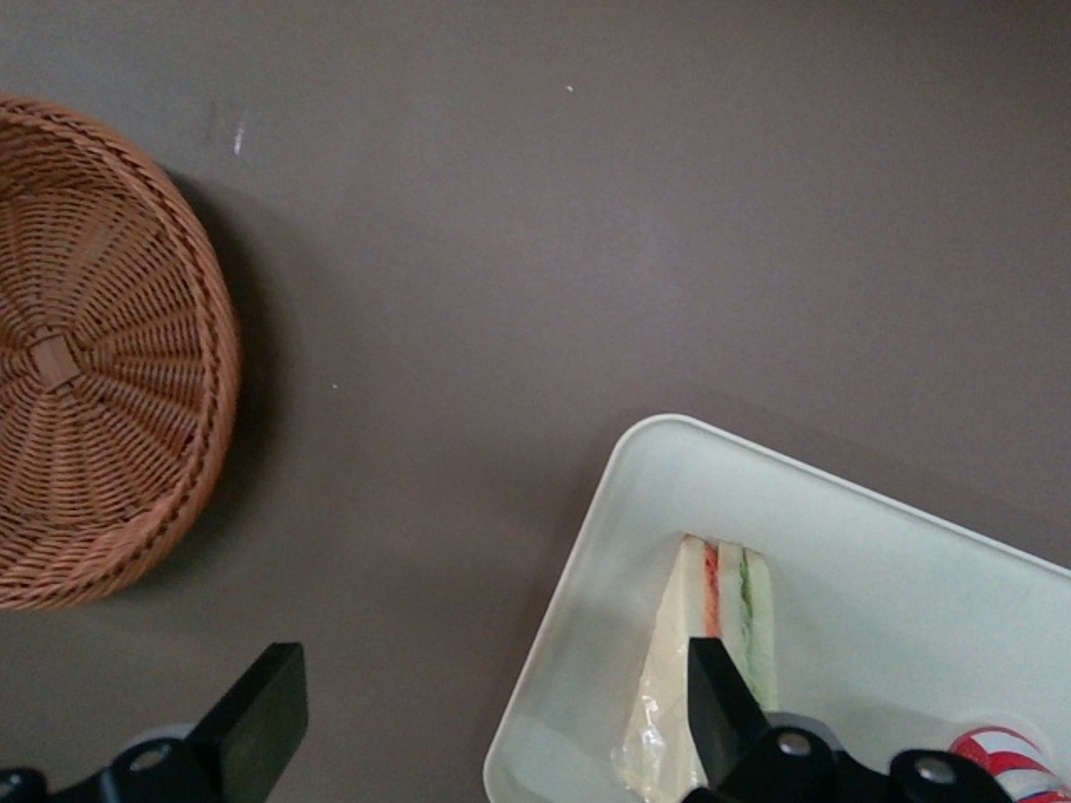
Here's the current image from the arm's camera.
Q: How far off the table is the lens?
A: The camera is at 373 millimeters.
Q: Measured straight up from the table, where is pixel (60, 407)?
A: It's 15 millimeters up.
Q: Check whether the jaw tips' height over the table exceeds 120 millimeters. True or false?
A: True
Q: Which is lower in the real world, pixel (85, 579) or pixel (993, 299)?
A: It's pixel (993, 299).
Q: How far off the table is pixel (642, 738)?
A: Its height is 15 millimeters.
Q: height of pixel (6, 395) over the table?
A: Its height is 16 millimeters.
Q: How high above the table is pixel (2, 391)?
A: Its height is 17 millimeters.
